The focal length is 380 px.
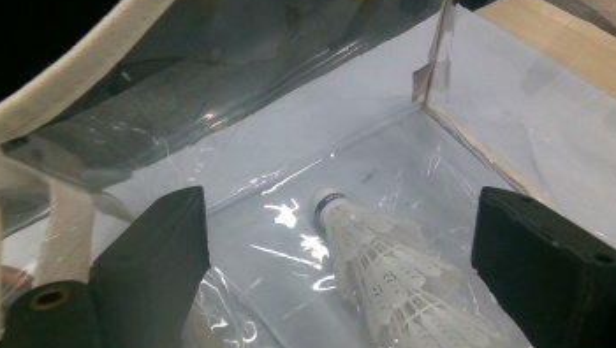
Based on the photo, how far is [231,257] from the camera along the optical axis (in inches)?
10.68

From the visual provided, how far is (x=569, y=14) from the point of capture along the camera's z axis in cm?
41.7

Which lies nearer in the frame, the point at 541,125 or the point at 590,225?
the point at 590,225

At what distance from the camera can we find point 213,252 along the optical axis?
0.275m

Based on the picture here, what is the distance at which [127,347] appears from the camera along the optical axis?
0.219 ft

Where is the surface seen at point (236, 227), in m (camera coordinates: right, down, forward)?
(-0.054, 0.040, 0.286)

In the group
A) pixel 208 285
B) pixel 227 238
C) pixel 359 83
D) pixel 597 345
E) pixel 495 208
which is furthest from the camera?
pixel 359 83

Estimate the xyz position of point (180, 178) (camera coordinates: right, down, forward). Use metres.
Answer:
(-0.107, 0.004, 0.320)

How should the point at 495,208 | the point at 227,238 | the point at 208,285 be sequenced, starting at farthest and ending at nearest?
1. the point at 227,238
2. the point at 208,285
3. the point at 495,208

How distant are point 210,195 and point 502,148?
235mm

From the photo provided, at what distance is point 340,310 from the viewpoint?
0.803 feet

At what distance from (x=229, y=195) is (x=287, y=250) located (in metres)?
0.068

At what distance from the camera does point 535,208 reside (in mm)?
85

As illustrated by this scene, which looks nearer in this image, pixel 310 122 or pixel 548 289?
pixel 548 289

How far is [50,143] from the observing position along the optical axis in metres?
0.120

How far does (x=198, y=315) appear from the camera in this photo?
245 mm

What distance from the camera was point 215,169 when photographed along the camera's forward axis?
320mm

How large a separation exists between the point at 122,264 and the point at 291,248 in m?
0.211

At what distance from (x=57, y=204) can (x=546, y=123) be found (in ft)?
1.114

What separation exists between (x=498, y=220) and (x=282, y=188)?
0.224m

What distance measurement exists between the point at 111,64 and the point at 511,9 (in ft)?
1.499

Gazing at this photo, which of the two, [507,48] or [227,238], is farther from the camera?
[507,48]

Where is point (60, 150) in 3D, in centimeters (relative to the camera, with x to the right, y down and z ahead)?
(-8.3, -0.8, 12.7)
